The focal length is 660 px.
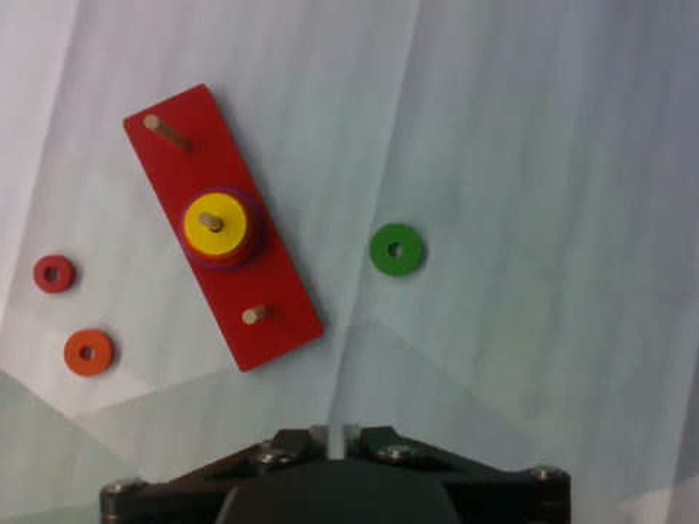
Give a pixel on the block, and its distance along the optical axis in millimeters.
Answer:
[222, 223], 383 millimeters

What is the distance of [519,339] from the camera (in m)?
0.42

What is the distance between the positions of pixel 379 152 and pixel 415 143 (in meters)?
0.02

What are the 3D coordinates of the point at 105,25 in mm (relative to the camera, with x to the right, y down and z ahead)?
(-158, -154, 428)

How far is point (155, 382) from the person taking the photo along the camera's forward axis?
422 mm

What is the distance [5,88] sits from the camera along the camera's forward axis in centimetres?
42.5

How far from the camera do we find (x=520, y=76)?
0.43 meters

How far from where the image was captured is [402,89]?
428mm

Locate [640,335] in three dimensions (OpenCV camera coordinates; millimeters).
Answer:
(187, 47, 427)

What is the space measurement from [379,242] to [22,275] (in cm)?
22.9

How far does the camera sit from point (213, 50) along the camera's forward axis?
0.43 m

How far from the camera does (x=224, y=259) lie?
15.50 inches

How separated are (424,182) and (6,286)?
10.86 inches

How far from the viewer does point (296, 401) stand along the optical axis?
0.42m

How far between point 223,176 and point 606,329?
26.4cm
